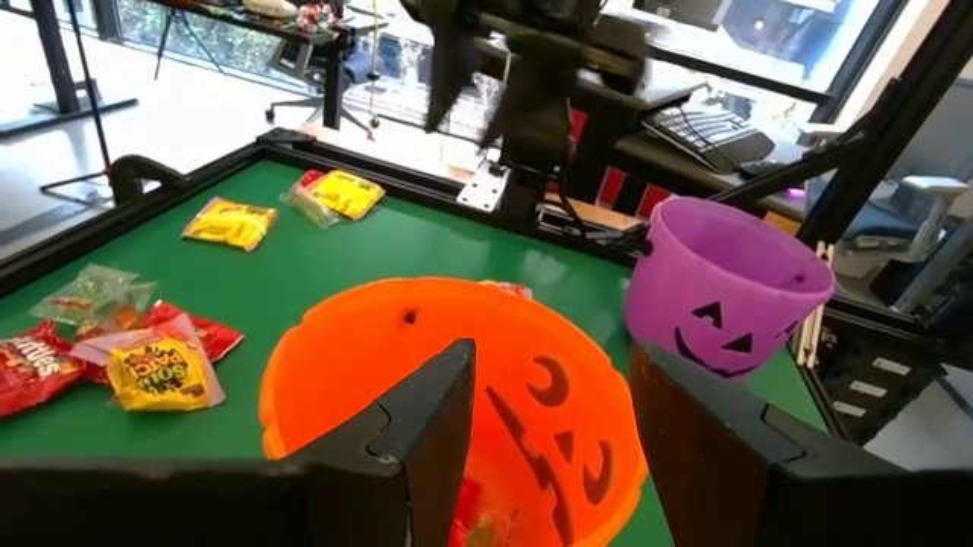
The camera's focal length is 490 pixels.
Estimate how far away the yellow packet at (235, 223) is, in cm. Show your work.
Physical size ~ 7.6 cm
Opposite edges: (197, 215), (267, 231)
Size in the image = sqrt((267 - 197)**2 + (231 - 215)**2) = 72 px
Distance from the camera = focal length * physical size / size in the image = 490 * 7.6 / 72 = 51.7 cm
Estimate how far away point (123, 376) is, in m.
0.323
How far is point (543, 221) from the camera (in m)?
0.683
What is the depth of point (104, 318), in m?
0.370
